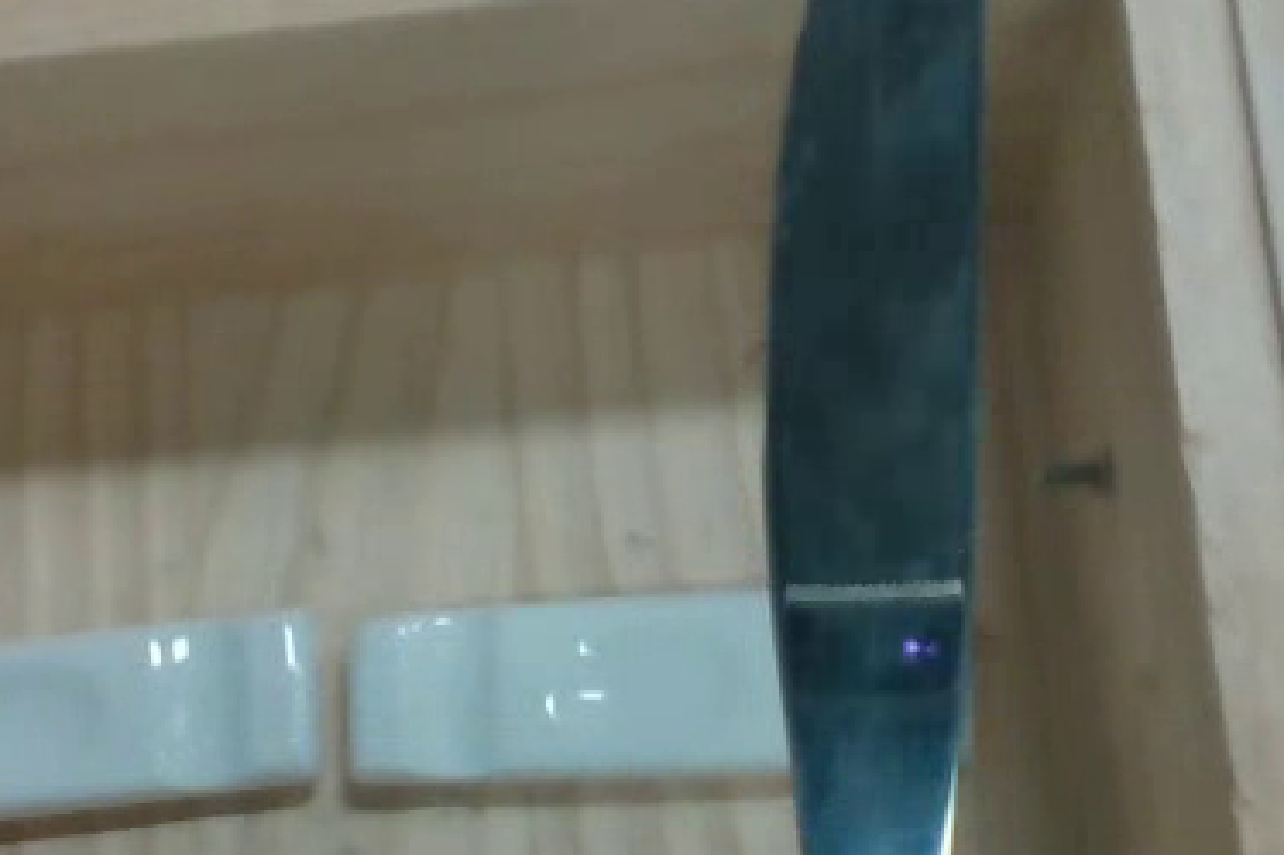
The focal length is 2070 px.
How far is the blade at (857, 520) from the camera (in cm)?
16.8
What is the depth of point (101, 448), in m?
0.414
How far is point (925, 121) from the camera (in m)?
0.168
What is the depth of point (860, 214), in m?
0.171
